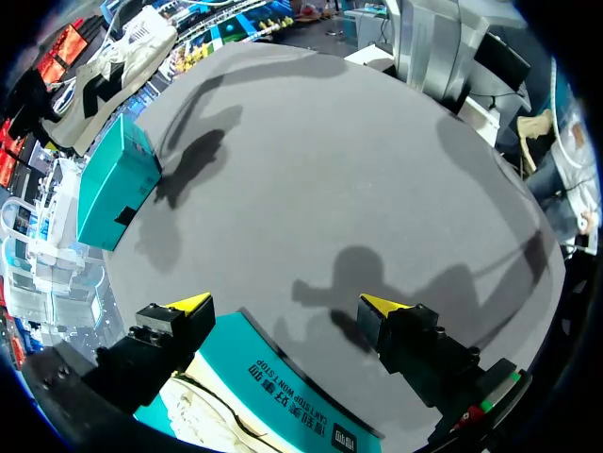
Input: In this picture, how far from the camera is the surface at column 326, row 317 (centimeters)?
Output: In camera coordinates, the surface at column 326, row 317 has a depth of 26.7 cm.
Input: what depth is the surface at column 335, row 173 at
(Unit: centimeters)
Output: The distance from the camera to the surface at column 335, row 173 is 32.5 cm.
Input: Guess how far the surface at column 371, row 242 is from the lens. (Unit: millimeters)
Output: In camera coordinates, the surface at column 371, row 242 has a depth of 283 mm.
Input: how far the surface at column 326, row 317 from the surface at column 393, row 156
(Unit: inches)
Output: As the crow flies, the surface at column 326, row 317 to the surface at column 393, row 156 is 11.5 in.
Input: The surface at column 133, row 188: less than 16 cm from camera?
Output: No
